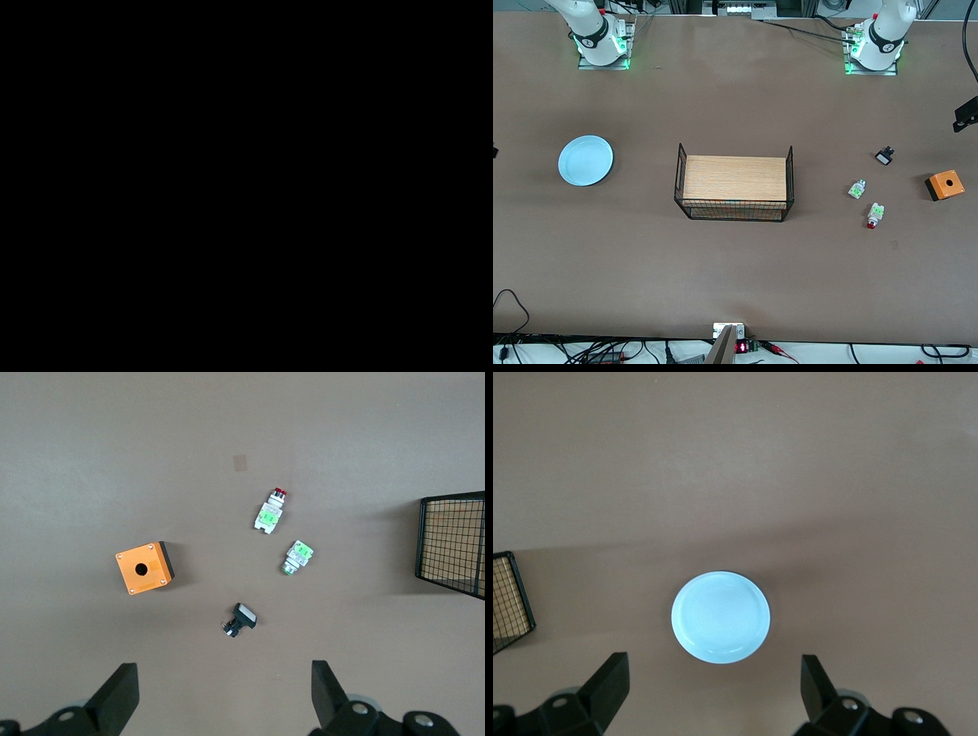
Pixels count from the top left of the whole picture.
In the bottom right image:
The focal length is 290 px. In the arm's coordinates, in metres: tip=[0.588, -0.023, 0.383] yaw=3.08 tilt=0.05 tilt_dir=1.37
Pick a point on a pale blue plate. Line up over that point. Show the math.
Pale blue plate: pixel (720, 617)
Where the gripper would land: (730, 553)
Offset right in the picture: about -0.020 m
Offset up in the picture: about -0.123 m
Picture right, in the arm's axes = (cos(yaw), sin(yaw)) = (cos(3.08), sin(3.08)) = (-0.998, 0.062)
Picture up, in the arm's axes = (-sin(yaw), cos(yaw)) = (-0.062, -0.998)
Move = offset right * picture right + offset up * picture up = -0.020 * (-0.998, 0.062) + (-0.123) * (-0.062, -0.998) = (0.028, 0.122) m
Goal = tip + move = (0.588, -0.023) + (0.028, 0.122) = (0.616, 0.099) m
Distance to move = sqrt(0.028^2 + 0.122^2) = 0.125 m
Already lined up (within 0.02 m)? 0.125 >= 0.02, so no
